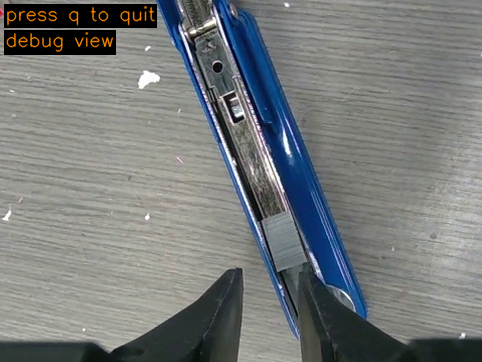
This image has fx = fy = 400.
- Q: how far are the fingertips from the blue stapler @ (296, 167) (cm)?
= 4.9
